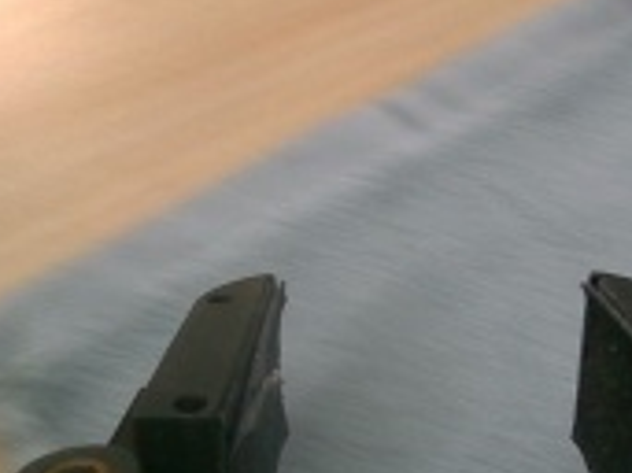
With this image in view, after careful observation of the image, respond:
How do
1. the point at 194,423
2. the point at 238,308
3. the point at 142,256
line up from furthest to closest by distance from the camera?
the point at 142,256 → the point at 238,308 → the point at 194,423

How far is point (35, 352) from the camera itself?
14.2cm

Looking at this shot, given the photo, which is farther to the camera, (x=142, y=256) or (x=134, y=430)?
(x=142, y=256)

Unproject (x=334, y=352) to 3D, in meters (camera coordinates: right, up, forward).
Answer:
(0.004, -0.022, 0.151)

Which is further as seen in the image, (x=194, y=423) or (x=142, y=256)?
(x=142, y=256)

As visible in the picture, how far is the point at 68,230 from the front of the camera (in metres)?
0.159

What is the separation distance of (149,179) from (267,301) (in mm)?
80

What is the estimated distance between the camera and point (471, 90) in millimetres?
204

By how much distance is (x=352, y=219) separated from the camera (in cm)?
17.2

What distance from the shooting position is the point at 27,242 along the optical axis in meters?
0.156

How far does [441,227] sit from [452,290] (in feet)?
0.054

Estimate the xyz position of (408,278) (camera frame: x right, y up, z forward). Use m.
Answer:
(0.019, -0.009, 0.165)

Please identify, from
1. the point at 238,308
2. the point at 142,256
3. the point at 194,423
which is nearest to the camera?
the point at 194,423

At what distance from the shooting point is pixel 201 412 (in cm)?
7.4

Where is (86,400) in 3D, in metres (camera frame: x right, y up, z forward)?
(-0.039, -0.028, 0.138)

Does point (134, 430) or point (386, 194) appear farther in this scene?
point (386, 194)

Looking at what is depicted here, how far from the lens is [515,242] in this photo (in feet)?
0.575

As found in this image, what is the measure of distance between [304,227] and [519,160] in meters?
0.058

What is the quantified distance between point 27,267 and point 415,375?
7.6 centimetres

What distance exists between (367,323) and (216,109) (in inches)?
2.51

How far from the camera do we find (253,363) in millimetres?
86

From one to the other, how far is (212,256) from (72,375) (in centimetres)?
3.6

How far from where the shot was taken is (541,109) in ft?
0.669
